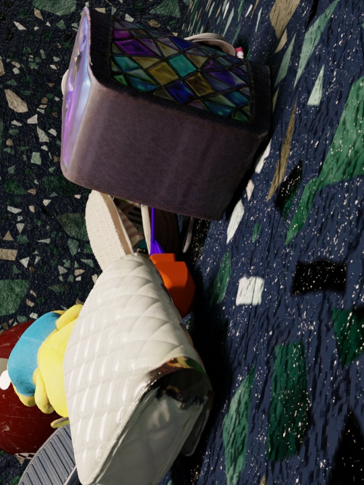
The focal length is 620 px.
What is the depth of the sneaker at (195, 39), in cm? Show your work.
Opposite edges: (61, 84), (240, 48)
True size across the view ≈ 25.9 cm
Apparent size = √((240 - 61)² + (84 - 48)²) = 183 px
Distance from the camera = focal length · true size / apparent size = 620 · 25.9 / 183 = 87.7 cm
